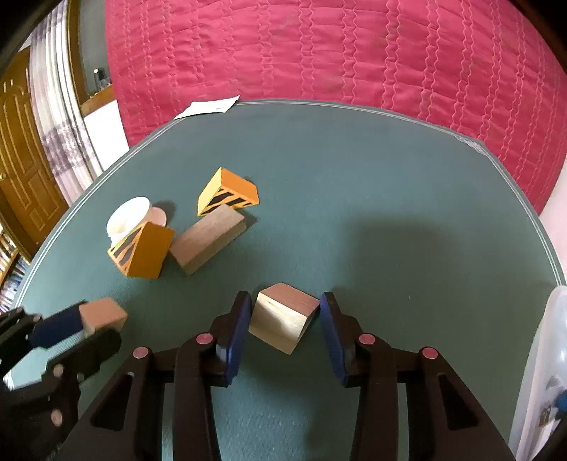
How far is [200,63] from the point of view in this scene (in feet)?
1.383

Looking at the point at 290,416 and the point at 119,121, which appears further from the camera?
the point at 119,121

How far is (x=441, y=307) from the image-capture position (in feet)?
0.384

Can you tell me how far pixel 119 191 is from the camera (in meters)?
0.234

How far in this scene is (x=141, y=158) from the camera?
0.294 meters

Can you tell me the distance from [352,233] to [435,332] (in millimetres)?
98

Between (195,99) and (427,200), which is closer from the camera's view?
(427,200)

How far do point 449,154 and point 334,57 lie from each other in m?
0.337

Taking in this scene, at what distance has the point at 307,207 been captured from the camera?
0.187 meters

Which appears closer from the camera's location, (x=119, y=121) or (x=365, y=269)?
(x=365, y=269)

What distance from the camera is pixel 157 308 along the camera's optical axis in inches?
5.04

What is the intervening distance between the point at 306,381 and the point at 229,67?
63.6 centimetres

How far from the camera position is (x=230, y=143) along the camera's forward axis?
287 millimetres

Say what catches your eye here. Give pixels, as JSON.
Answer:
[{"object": "clear plastic bin", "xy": [545, 373]}]

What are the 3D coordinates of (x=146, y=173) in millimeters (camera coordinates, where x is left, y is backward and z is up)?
(195, -255, 94)

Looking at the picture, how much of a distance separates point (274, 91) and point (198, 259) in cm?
49.8

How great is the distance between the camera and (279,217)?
17.9 centimetres

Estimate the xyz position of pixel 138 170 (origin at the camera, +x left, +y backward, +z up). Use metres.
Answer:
(0.223, -0.267, 0.106)
